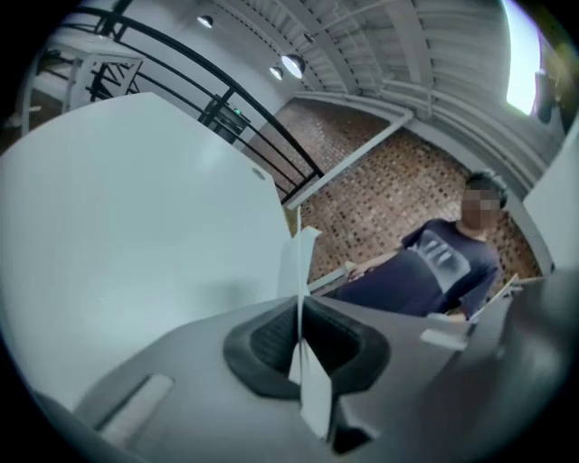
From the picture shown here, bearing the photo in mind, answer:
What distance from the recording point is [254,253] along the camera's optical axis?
24.9 centimetres

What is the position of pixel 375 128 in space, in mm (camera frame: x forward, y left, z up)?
(1447, -1142, 1400)

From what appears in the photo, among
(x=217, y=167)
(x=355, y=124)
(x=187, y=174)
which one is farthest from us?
(x=355, y=124)

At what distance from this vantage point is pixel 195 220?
18.8cm

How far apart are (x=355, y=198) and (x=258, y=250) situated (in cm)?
142.8

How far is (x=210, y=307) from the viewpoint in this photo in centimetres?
13.8

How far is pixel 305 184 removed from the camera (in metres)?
1.749

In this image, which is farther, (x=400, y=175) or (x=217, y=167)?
(x=400, y=175)

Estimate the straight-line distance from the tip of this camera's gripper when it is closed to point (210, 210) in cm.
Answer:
21.1

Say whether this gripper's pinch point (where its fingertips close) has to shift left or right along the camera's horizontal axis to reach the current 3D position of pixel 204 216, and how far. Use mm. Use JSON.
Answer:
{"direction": "left", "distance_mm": 156}

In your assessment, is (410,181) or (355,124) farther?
(355,124)

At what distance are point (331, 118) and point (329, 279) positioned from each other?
2.749 metres

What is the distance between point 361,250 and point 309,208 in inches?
32.73

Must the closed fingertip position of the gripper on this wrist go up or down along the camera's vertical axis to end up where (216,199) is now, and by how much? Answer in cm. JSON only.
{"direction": "up", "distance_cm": 11.5}

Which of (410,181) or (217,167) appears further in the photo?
(410,181)

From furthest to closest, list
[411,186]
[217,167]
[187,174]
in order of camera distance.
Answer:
[411,186]
[217,167]
[187,174]

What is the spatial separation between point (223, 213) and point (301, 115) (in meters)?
3.668

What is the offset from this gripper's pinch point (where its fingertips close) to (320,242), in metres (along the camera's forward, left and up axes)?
(1.409, -0.308, -0.088)

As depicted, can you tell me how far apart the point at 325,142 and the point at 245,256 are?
2.357 meters

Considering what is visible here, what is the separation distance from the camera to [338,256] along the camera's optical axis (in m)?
1.348

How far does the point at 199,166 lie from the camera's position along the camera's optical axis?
0.250m

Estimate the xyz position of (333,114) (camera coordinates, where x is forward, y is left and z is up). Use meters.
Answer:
(2.057, -0.764, 2.190)

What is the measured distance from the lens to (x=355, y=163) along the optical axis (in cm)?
150.4

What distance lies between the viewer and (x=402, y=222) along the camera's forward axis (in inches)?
41.88

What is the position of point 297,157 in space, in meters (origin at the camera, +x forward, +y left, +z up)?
(2.260, -0.079, 1.295)

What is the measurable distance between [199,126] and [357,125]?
7.342 ft

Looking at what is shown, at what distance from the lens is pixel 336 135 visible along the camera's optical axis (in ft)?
6.135
